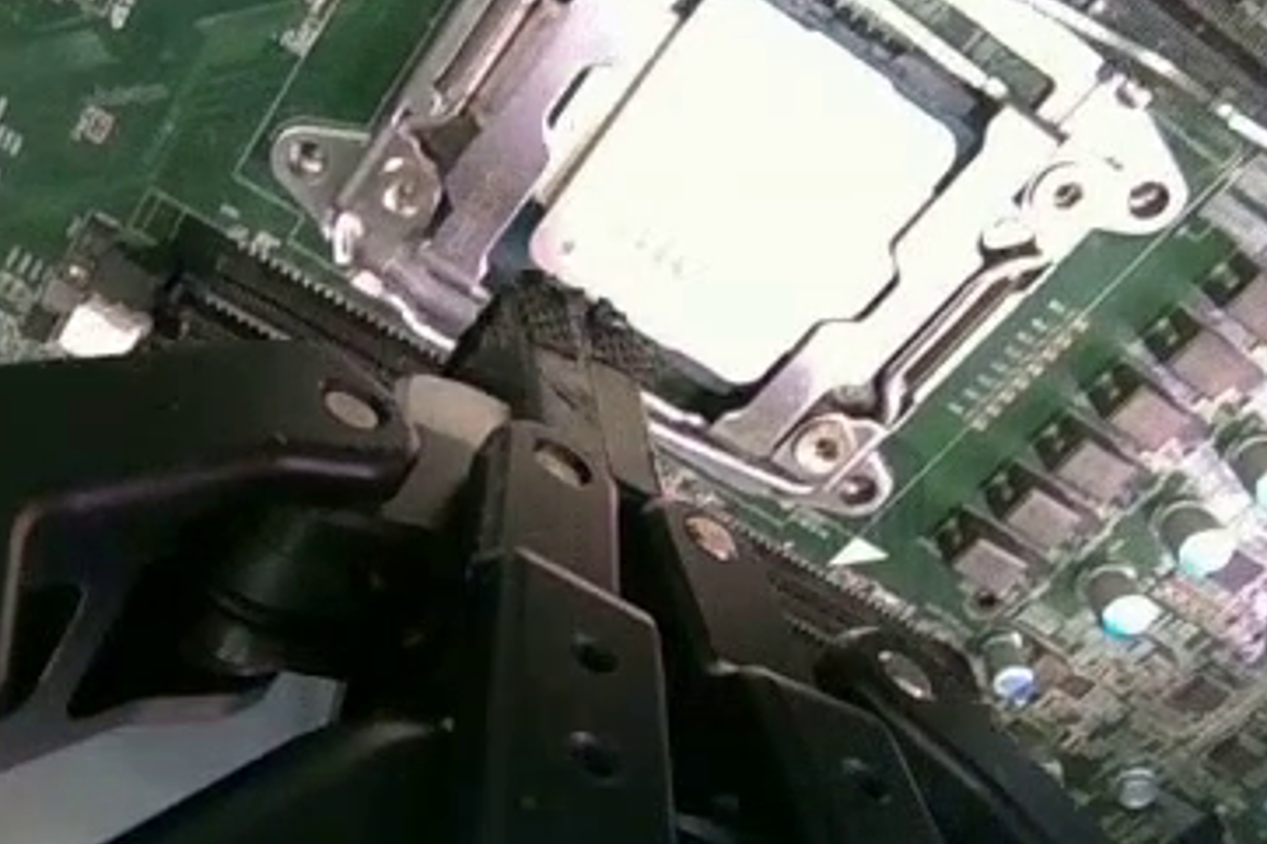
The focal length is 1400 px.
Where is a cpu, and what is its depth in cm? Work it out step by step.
Pixel: (754, 173)
Edge pixels: (651, 334), (842, 50)
Size in the image = √((842 − 651)² + (334 − 50)²) = 342 px
Actual size ≈ 4.3 cm
Depth = focal length × actual size ÷ size in the image = 1400 × 4.3 ÷ 342 = 17.6 cm
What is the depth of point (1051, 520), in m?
0.20
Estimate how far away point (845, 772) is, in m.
0.09
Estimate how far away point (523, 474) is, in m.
0.12
